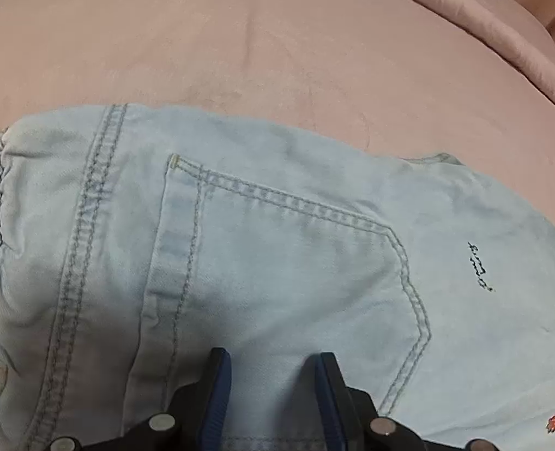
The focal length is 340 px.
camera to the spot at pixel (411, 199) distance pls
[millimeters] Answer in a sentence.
The photo places the spot at pixel (411, 199) at a depth of 168 millimetres.
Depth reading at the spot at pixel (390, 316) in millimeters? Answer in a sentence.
Along the camera's viewing axis, the spot at pixel (390, 316) is 128 millimetres out.
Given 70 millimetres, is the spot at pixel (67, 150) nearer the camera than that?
no
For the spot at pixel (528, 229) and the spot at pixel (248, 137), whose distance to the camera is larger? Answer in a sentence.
As for the spot at pixel (528, 229) and the spot at pixel (248, 137), the farther away is the spot at pixel (528, 229).
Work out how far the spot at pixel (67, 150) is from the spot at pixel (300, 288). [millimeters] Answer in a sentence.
Measured in 3D, the distance from the spot at pixel (67, 150) to the spot at pixel (300, 288) is 100 millimetres.
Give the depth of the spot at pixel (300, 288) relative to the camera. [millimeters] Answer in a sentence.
The camera sees the spot at pixel (300, 288) at a depth of 121 millimetres.
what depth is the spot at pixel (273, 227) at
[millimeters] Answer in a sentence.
The estimated depth of the spot at pixel (273, 227) from the camera is 126 millimetres.
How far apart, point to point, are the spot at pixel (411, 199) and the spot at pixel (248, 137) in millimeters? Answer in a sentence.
The spot at pixel (248, 137) lies at a distance from the spot at pixel (411, 199) of about 90 millimetres.
